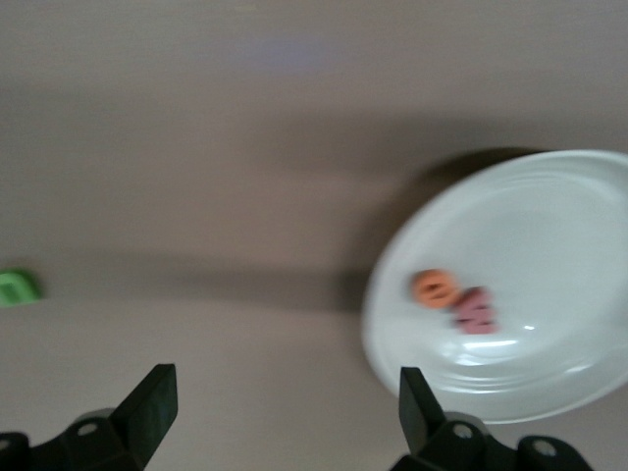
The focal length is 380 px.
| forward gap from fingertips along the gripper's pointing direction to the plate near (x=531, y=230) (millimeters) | 70 |
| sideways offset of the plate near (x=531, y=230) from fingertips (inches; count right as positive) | +5.6 |
